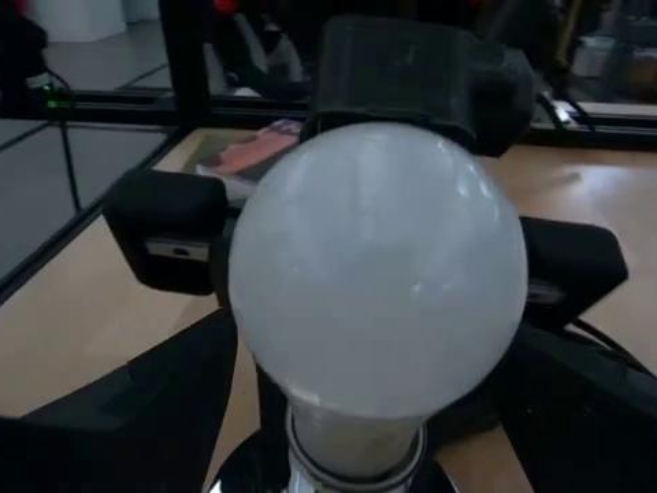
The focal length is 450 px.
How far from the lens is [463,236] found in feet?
0.231

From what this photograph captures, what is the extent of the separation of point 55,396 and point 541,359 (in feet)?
0.756

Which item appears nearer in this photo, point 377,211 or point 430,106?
point 377,211

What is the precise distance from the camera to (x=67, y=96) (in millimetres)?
566

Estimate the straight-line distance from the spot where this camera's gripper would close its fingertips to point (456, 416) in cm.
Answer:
12.3

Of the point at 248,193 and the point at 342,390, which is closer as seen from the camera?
the point at 342,390

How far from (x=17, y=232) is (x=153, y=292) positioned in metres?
0.185

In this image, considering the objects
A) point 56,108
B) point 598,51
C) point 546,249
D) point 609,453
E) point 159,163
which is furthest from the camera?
point 598,51

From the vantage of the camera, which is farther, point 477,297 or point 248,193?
point 248,193

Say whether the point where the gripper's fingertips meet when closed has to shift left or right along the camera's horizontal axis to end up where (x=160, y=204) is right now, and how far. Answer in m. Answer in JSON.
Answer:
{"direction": "left", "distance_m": 0.063}

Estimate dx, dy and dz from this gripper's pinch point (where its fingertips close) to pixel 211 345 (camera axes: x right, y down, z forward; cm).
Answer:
(-3.0, 0.0, -2.3)

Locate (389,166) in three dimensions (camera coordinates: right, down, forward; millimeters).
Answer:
(10, -13, 73)

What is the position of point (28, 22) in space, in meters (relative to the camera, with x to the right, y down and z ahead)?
(-0.371, -0.276, 0.533)

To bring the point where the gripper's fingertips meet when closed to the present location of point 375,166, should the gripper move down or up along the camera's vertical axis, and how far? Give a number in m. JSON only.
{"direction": "up", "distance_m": 0.032}

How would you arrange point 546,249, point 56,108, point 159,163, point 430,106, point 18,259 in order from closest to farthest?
point 430,106 < point 546,249 < point 18,259 < point 159,163 < point 56,108

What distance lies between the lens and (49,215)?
1.319ft

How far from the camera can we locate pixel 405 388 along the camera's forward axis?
6.9 centimetres

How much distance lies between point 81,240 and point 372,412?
329 millimetres

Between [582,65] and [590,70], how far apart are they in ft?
0.314

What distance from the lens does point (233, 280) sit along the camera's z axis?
0.077 meters

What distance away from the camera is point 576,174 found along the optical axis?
1.451 ft

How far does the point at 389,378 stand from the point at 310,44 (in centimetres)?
15.6

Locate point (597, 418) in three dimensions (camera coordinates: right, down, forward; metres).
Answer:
(0.041, 0.026, 0.068)

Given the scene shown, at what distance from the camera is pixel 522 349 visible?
0.088 meters

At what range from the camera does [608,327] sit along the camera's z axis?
26.7 centimetres

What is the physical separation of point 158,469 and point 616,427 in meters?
0.067

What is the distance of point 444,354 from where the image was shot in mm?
69
